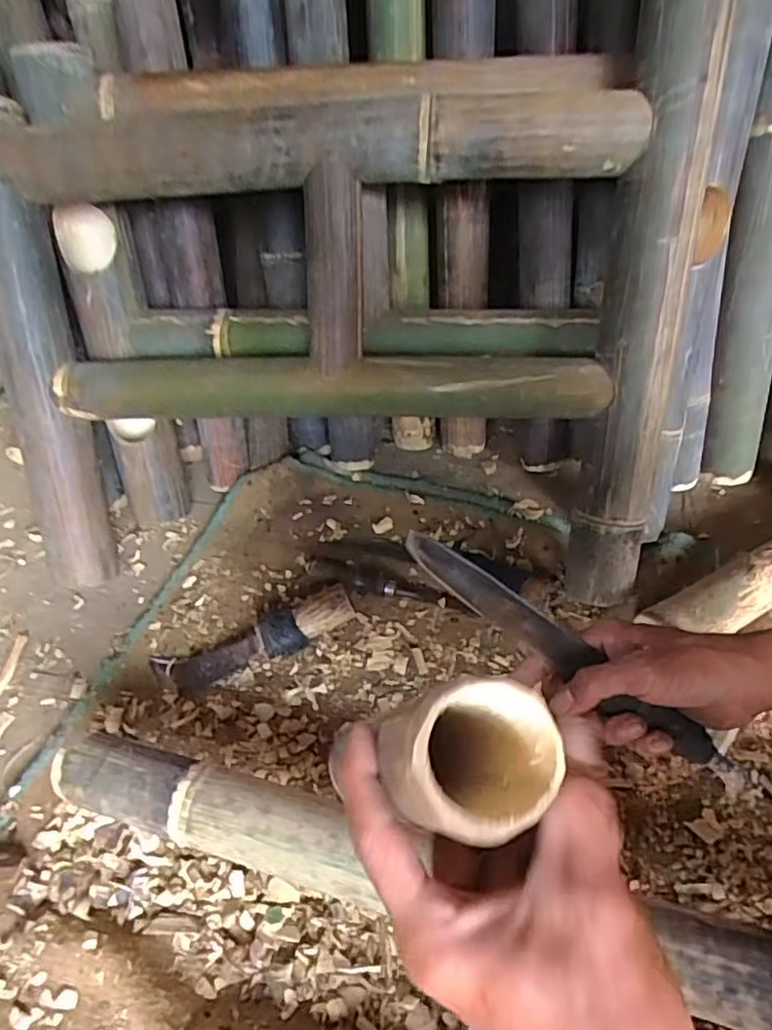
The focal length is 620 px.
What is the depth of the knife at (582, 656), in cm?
44.4
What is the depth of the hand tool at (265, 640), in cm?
71.0
